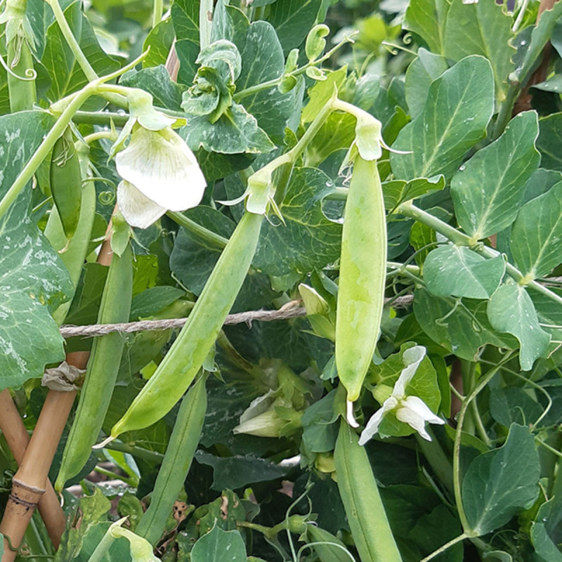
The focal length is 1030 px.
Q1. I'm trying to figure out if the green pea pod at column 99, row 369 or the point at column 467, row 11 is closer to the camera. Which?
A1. Going with the green pea pod at column 99, row 369.

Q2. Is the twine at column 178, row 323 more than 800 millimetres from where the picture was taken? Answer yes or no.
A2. No.

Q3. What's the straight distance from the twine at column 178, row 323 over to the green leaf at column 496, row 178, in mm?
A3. About 122 millimetres, straight-line.

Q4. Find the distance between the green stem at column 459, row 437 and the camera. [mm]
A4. Depth: 388 millimetres.

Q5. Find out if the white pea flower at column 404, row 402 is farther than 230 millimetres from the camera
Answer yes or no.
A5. Yes.

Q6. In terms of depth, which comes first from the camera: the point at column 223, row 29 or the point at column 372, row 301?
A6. The point at column 372, row 301 is the nearer one.

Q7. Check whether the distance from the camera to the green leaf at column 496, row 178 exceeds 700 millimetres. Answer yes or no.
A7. No.

